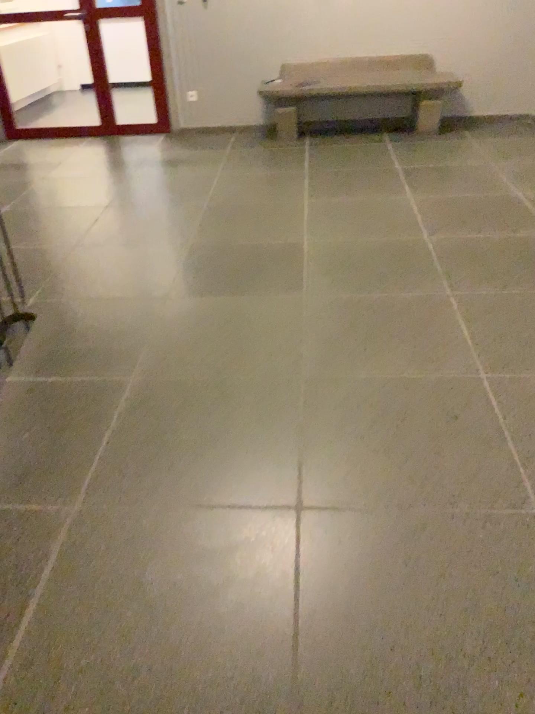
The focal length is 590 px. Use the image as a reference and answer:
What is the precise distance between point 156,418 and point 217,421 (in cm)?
23

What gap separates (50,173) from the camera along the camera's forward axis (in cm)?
491

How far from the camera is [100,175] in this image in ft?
15.7

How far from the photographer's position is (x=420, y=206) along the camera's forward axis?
3.85m

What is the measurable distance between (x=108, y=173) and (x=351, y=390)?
341cm

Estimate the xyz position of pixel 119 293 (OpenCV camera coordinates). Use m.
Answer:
(-0.75, -0.29, 3.04)

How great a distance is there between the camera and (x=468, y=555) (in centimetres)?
161

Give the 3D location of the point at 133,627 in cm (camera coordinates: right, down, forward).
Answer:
(-33, 69, 148)

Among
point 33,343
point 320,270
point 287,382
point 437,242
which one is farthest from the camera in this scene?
point 437,242

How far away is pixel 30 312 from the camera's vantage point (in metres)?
2.94

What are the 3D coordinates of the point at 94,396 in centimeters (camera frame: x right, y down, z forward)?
(-67, 18, 231)

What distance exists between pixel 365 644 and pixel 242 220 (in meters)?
2.86

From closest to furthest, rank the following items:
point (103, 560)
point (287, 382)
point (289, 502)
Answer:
point (103, 560) → point (289, 502) → point (287, 382)

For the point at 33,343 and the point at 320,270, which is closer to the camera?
the point at 33,343

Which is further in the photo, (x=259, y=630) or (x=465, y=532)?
(x=465, y=532)

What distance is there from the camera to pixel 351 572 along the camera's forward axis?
5.19 feet

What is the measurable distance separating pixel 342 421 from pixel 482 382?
1.89 feet

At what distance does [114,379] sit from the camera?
2395 mm

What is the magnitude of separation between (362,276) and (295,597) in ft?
6.18

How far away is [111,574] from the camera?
1616 millimetres

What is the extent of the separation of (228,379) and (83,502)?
751 mm

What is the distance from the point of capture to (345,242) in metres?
3.43
